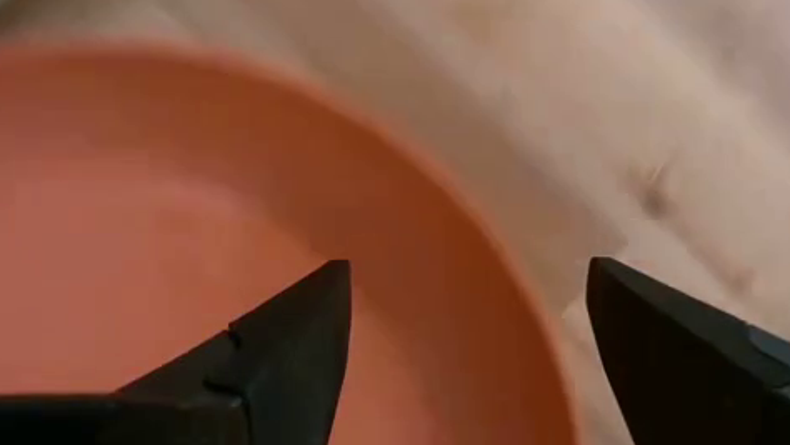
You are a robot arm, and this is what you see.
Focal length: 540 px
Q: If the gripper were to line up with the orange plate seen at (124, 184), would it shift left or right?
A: left
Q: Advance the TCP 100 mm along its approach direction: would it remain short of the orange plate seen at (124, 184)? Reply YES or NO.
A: NO
